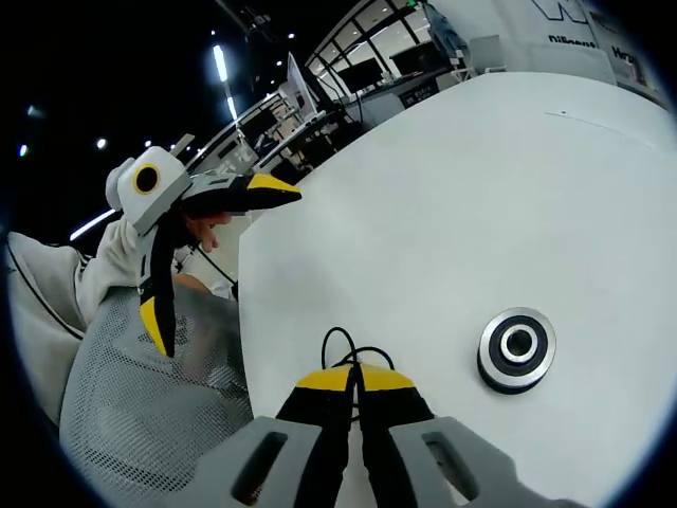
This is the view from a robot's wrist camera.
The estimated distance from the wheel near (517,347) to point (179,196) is 28.9 cm.
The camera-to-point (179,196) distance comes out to 17.3 cm.
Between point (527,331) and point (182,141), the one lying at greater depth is point (182,141).
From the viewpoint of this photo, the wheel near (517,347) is 7.6 cm away.
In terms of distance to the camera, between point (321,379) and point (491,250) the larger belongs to point (491,250).
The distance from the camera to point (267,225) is 44.2 cm.
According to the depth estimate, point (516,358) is 7.2 cm from the camera.
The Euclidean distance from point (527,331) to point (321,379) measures 9.6 cm.
